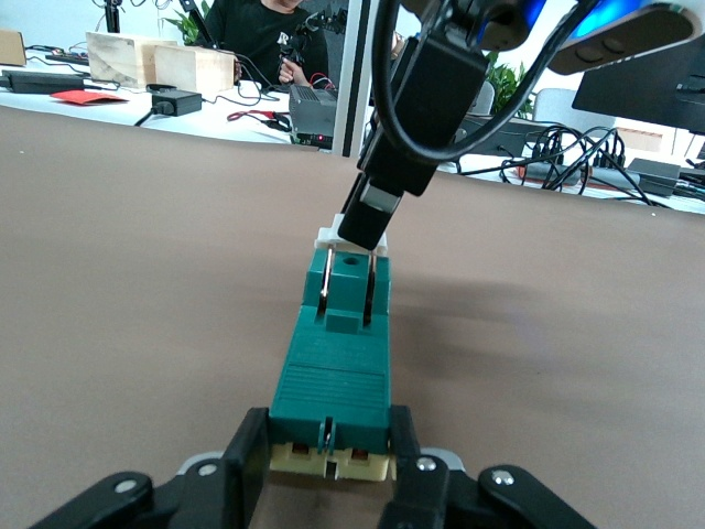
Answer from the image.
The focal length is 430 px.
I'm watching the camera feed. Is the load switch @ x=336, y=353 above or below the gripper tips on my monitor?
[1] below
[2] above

2

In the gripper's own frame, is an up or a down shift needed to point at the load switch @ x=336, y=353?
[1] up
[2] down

1

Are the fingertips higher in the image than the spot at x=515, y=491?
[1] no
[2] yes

2

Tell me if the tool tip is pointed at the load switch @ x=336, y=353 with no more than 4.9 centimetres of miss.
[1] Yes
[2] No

1

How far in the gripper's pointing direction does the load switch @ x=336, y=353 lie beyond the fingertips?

11 millimetres

